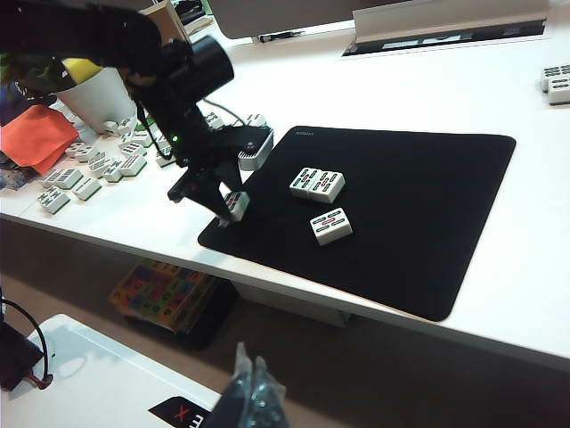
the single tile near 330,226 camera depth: 494 millimeters.
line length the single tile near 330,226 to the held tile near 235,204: 152 millimeters.
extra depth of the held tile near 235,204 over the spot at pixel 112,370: 82 millimeters.
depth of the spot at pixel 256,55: 1054 millimeters.
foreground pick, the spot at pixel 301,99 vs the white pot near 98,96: The spot at pixel 301,99.
